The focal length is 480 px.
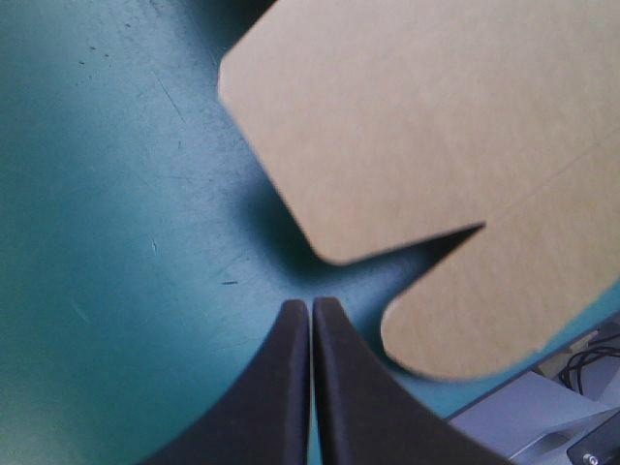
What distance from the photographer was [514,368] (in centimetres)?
31.1

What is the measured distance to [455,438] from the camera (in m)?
0.063

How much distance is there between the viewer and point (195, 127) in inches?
12.87

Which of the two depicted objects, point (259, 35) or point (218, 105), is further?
point (218, 105)

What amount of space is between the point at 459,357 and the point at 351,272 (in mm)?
84

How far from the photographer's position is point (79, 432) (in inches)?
10.34

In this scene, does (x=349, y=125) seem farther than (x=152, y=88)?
No

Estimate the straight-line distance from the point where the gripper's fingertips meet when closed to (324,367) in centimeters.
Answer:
3.2

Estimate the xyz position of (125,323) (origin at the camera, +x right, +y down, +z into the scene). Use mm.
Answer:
(-106, 67, 283)

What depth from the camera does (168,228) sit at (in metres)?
0.303

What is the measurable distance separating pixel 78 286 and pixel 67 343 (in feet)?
0.107

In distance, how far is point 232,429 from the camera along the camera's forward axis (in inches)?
2.61

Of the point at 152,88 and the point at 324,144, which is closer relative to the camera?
the point at 324,144

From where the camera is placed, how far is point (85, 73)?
328 millimetres

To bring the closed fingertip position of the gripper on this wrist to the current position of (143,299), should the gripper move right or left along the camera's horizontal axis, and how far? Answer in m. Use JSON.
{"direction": "left", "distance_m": 0.099}

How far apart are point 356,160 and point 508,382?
17.9 cm

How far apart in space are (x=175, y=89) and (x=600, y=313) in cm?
33.0

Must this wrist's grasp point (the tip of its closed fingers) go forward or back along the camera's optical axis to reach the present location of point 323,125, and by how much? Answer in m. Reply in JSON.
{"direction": "forward", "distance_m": 0.150}

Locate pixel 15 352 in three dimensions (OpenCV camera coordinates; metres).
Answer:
(-0.162, 0.080, 0.270)

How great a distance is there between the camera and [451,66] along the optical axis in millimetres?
266

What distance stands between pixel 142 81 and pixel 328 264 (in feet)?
0.587

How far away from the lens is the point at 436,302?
0.959 feet

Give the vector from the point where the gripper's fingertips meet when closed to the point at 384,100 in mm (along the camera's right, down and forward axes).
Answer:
(42, -92, 148)

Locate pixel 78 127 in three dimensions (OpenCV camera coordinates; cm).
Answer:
(-14.8, -5.3, 31.5)

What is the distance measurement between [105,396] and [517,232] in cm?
25.4
